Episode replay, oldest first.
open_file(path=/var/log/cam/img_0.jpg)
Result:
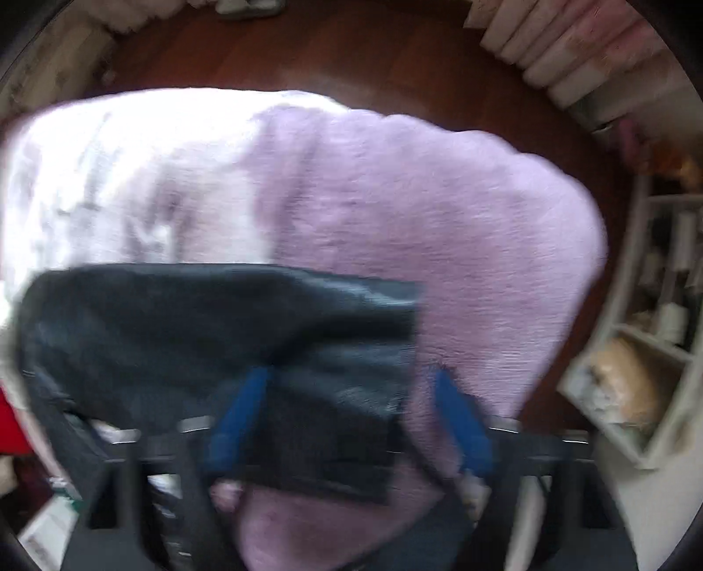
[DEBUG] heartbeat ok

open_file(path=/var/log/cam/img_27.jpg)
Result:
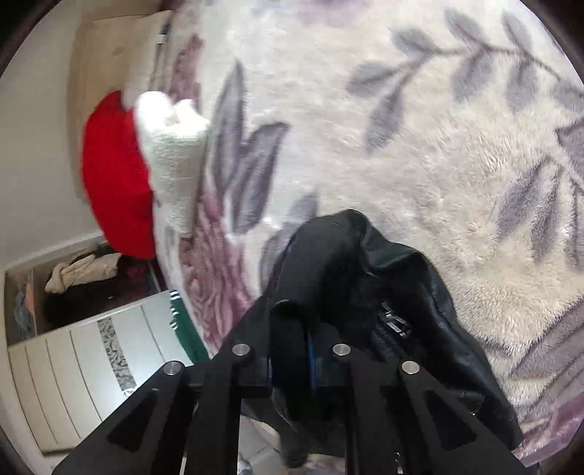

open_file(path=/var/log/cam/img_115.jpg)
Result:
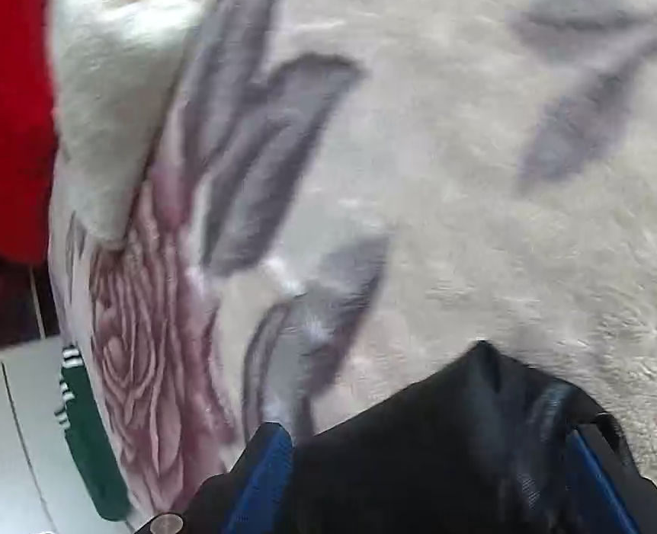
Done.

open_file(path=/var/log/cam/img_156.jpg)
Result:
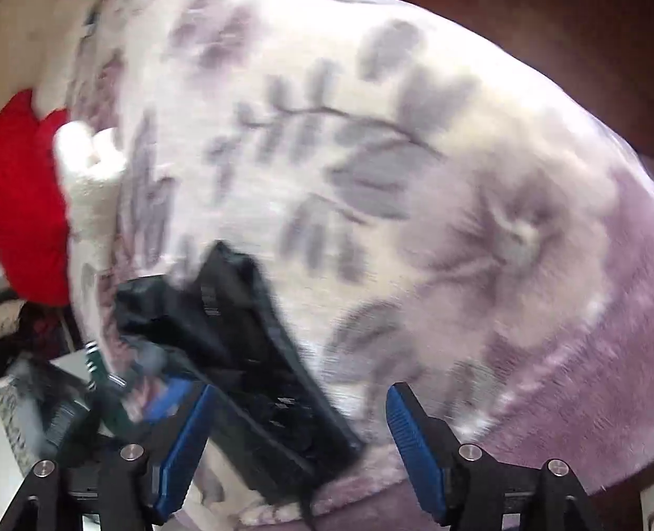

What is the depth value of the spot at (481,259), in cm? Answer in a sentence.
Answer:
The z-distance from the camera to the spot at (481,259) is 20.1 cm.
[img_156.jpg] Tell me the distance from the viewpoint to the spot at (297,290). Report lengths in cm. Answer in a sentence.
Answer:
From where the picture was taken, the spot at (297,290) is about 30.0 cm away.
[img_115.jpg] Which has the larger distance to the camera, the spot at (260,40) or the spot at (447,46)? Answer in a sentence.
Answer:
Out of the spot at (260,40) and the spot at (447,46), the one further from the camera is the spot at (260,40).
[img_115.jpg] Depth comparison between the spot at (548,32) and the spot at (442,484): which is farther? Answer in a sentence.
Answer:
Of the spot at (548,32) and the spot at (442,484), the one sitting further away is the spot at (442,484).
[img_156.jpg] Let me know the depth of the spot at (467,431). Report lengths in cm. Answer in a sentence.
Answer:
From where the picture was taken, the spot at (467,431) is about 21.1 cm away.
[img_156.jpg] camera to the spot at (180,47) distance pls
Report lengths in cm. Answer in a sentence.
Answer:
Looking through the camera, the spot at (180,47) is about 36.2 cm away.
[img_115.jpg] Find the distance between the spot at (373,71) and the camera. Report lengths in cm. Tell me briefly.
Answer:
The scene depth at the spot at (373,71) is 21.2 cm.
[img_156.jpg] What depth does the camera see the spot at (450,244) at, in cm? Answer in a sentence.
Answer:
The distance between the lens and the spot at (450,244) is 21.4 cm.
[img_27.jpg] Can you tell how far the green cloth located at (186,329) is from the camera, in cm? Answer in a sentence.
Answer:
As far as I can tell, the green cloth located at (186,329) is 80.7 cm from the camera.
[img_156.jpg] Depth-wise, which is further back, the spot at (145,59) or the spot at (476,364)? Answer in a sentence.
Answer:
Comparing the spot at (476,364) and the spot at (145,59), the more distant object is the spot at (145,59).
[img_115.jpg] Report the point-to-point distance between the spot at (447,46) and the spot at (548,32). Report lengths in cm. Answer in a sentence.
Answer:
The estimated distance from the spot at (548,32) to the spot at (447,46) is 4.6 cm.
